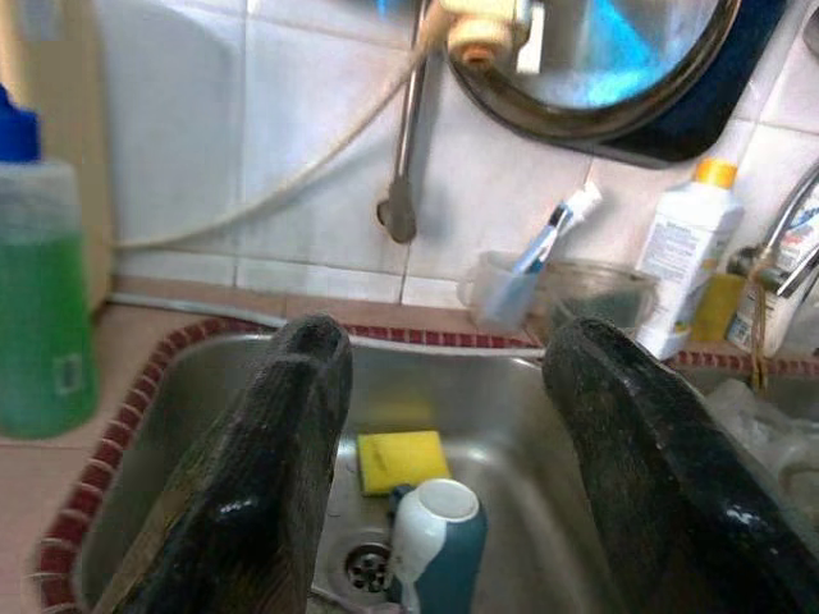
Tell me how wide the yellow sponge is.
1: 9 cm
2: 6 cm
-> 2: 6 cm
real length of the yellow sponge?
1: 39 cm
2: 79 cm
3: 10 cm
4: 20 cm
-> 3: 10 cm
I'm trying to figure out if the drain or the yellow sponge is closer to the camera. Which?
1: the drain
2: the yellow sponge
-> 1: the drain
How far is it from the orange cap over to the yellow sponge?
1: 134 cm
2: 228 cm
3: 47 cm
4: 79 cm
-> 3: 47 cm
